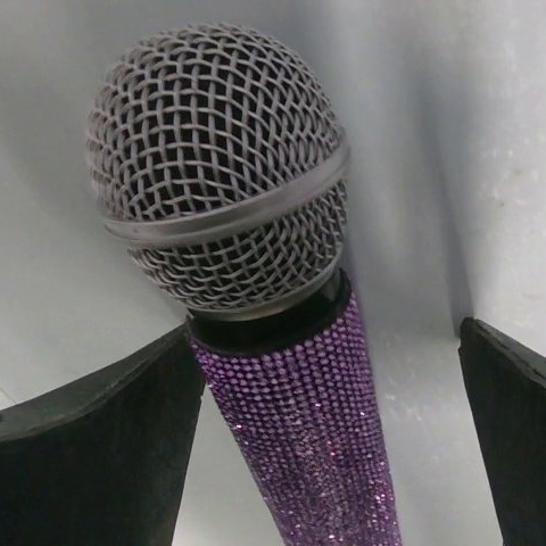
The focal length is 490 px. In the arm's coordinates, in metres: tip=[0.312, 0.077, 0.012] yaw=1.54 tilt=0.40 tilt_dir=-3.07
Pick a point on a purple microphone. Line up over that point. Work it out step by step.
Purple microphone: pixel (218, 156)
Where the gripper would land: (333, 331)
Gap right in the image ≈ -0.015 m
Gap up in the image ≈ 0.066 m
Image right, in the arm's axes = (cos(yaw), sin(yaw)) = (cos(1.54), sin(1.54)) = (0.031, 1.000)
Image up, in the arm's axes = (-sin(yaw), cos(yaw)) = (-1.000, 0.031)
Move = gap right × image right + gap up × image up = -0.015 × (0.031, 1.000) + 0.066 × (-1.000, 0.031) = (-0.066, -0.013) m
Goal = tip + move = (0.312, 0.077) + (-0.066, -0.013) = (0.246, 0.064) m
Distance to move = √((-0.066)² + (-0.013)²) = 0.067 m
Lined up already (within 0.02 m)? 0.067 ≥ 0.02, so no
